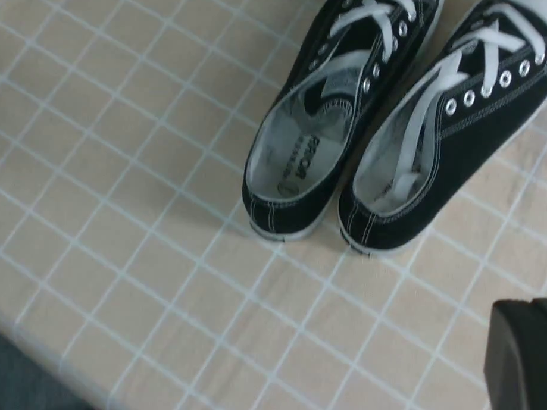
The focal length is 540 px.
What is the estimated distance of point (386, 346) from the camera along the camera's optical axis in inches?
16.04

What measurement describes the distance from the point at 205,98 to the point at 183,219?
0.367ft

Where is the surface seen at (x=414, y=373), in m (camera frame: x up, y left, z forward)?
(-0.127, -0.106, 0.399)

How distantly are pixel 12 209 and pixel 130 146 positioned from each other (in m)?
0.113

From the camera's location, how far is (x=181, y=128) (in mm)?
481

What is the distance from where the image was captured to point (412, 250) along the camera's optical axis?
0.427 m

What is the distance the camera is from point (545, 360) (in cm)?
8.8

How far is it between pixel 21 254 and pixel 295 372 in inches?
9.84

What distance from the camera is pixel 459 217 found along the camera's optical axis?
1.412 feet

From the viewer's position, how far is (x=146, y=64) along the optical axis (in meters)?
0.501

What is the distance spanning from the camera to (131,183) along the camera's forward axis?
0.473 m

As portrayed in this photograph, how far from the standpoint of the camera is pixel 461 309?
1.343 feet

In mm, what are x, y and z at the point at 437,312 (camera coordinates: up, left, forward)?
(-83, -126, 411)

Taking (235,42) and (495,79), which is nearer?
(495,79)

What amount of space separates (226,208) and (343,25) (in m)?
0.174

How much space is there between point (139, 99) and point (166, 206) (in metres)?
0.104

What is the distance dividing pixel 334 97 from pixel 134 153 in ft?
0.622

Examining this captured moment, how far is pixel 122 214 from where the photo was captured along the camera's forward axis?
0.466m

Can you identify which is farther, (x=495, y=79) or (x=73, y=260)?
(x=73, y=260)

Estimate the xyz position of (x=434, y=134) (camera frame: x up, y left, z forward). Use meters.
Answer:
(0.048, -0.110, 0.365)

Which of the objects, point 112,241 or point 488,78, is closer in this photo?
point 488,78
